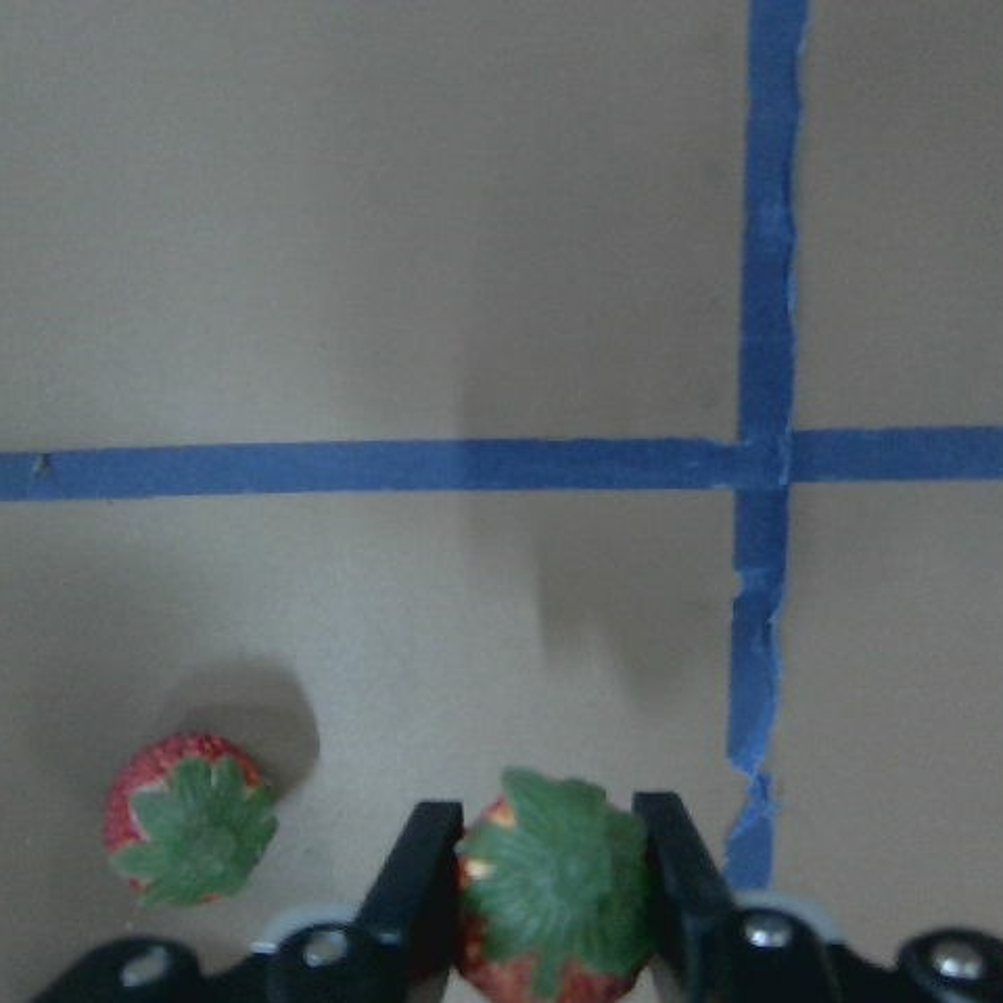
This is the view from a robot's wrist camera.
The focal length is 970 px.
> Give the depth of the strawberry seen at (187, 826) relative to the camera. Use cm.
17.2
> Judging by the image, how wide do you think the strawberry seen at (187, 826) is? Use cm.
3.0
